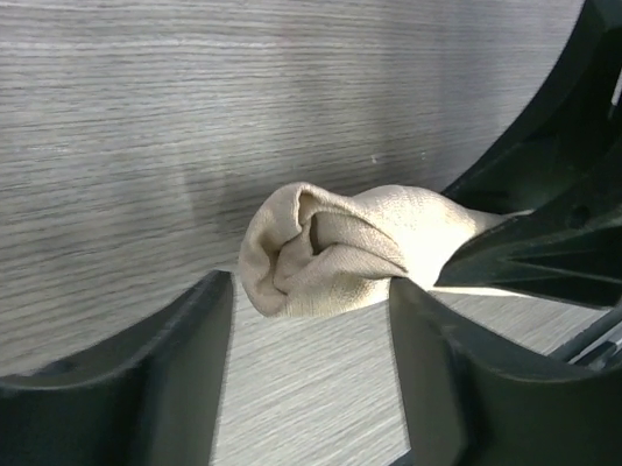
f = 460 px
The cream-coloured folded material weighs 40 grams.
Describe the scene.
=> A folded, cream-coloured piece of material lies over a greyish wood-grain surface. Black pointed parts touch it from the right, and two blurry dark fingers reach in from the bottom edge.
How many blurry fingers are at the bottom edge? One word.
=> Two
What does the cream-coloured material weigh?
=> It weighs 40 grams.
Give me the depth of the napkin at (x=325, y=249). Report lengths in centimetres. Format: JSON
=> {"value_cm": 15.1}
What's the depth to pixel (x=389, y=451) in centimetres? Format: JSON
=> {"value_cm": 25.8}
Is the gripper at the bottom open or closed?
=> The gripper is open.
